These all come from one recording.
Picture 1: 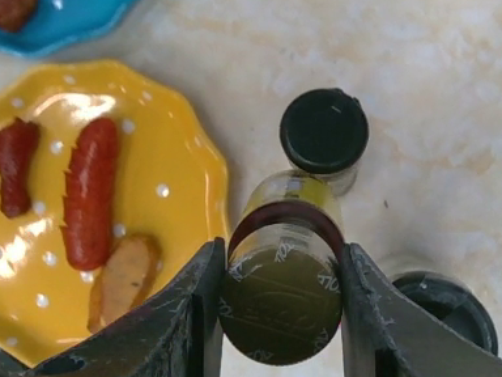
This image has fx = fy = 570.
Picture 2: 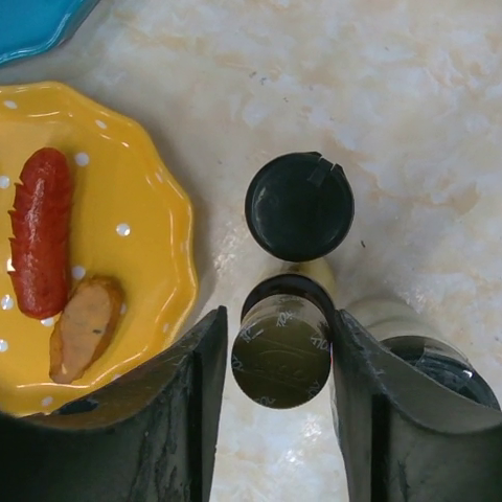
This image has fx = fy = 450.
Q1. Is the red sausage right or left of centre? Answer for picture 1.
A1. Left

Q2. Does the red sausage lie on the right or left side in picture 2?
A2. Left

